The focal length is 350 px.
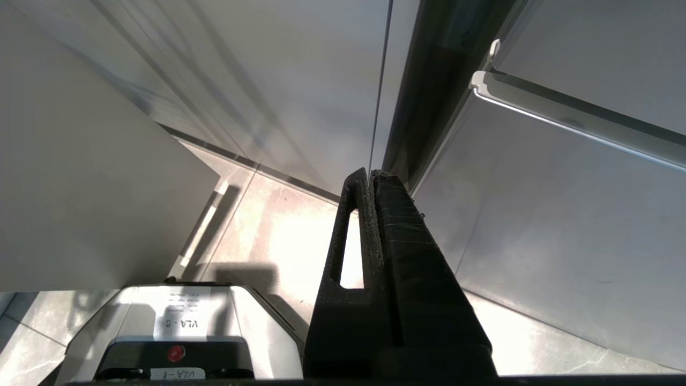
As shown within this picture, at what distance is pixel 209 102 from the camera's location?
57.7 centimetres

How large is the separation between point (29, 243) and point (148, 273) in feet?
0.986

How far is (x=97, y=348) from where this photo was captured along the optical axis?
64.6cm

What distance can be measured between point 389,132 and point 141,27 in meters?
0.333

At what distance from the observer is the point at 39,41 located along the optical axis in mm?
366

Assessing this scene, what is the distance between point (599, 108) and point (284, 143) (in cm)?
52.3

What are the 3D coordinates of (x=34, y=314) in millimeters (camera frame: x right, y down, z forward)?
(-811, 311, 888)

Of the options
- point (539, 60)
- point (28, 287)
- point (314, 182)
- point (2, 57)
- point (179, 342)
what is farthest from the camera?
point (314, 182)

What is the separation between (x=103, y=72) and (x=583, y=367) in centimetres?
118.5

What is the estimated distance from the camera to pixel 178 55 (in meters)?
0.453

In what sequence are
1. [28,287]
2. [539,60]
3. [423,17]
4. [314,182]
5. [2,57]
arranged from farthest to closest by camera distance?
[314,182], [28,287], [2,57], [423,17], [539,60]

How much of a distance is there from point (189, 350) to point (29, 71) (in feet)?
1.626

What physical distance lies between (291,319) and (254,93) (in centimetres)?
60.5

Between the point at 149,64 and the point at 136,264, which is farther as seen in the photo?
the point at 136,264

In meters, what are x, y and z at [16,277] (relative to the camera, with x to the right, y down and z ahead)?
(-0.430, 0.108, 0.445)

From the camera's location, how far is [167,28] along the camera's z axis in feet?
1.298

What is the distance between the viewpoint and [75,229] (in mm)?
503

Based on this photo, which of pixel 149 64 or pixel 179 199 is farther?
pixel 179 199

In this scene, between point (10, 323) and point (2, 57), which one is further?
point (10, 323)

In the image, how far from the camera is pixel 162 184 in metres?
0.657

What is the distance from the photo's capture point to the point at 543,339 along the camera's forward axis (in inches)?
29.96

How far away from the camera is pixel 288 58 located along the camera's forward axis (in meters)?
0.346

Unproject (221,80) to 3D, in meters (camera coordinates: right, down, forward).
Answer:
(-0.170, -0.158, 0.470)
